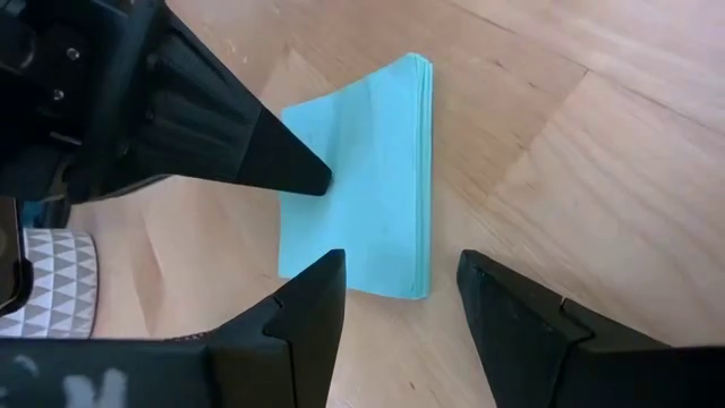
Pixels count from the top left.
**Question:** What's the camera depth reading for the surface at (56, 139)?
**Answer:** Approx. 10.3 centimeters.

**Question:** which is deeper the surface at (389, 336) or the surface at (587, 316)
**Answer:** The surface at (389, 336).

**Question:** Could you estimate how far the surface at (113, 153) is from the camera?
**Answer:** Approx. 10.5 centimeters.

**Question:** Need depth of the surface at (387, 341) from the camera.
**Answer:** Approx. 11.1 centimeters.

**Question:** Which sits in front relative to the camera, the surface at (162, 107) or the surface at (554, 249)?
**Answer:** The surface at (554, 249).

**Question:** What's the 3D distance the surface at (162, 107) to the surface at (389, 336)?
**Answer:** Approx. 9.7 centimeters.

